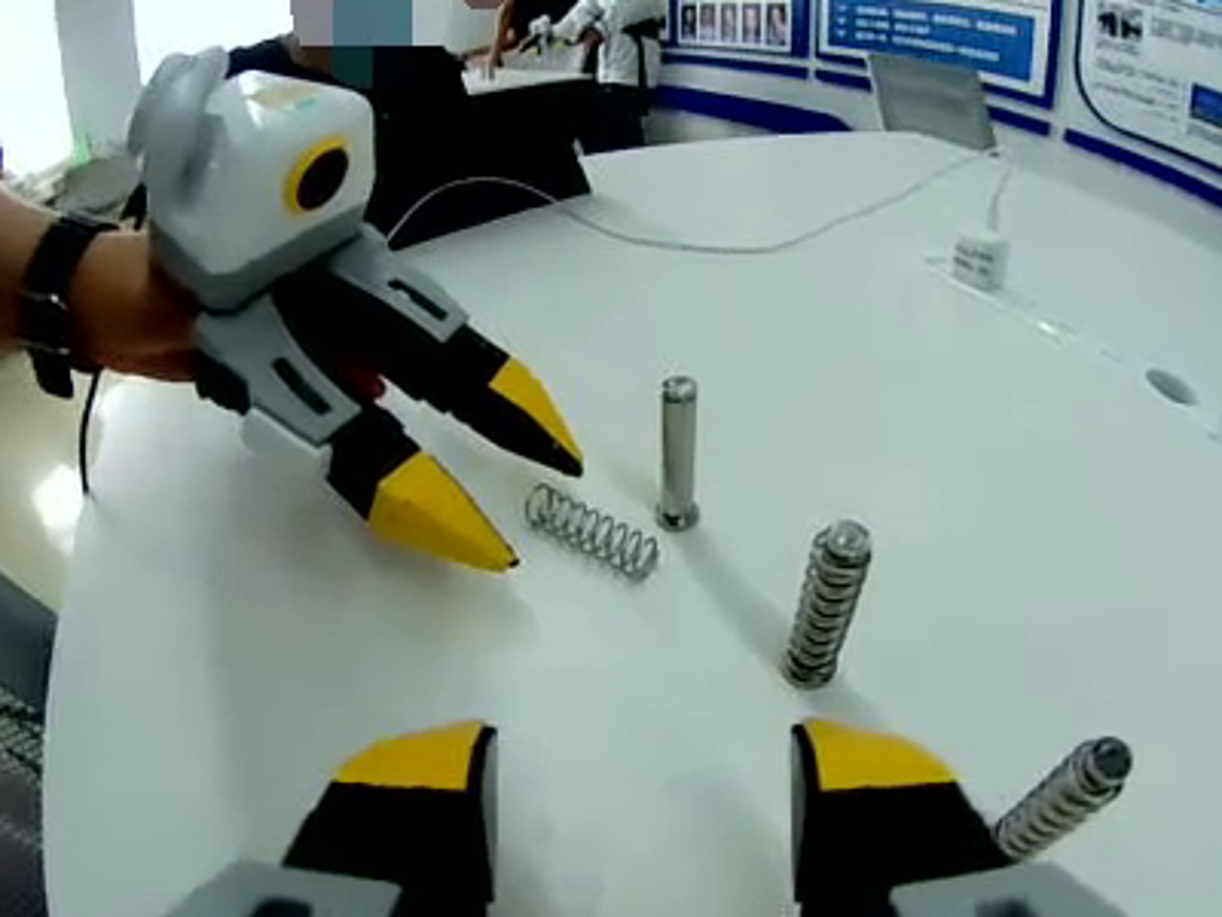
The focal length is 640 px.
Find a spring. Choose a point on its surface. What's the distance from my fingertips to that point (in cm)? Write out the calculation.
Where the fingertips would meet: at (664, 720), depth ~ 12.5 cm
Spring: at (594, 533), depth ~ 22.4 cm
Forward = object depth - fingertip depth = 22.4 - 12.5 = 9.9 cm
Right of the fingertips ~ -2.2 cm
Down from the fingertips ~ -2.4 cm
Total distance = sqrt(forward**2 + right**2 + down**2) = sqrt(9.9**2 + (-2.2)**2 + (-2.4)**2) = 10.4 cm
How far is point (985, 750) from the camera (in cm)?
15.2
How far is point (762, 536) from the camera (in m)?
0.23
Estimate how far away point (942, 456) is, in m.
0.27
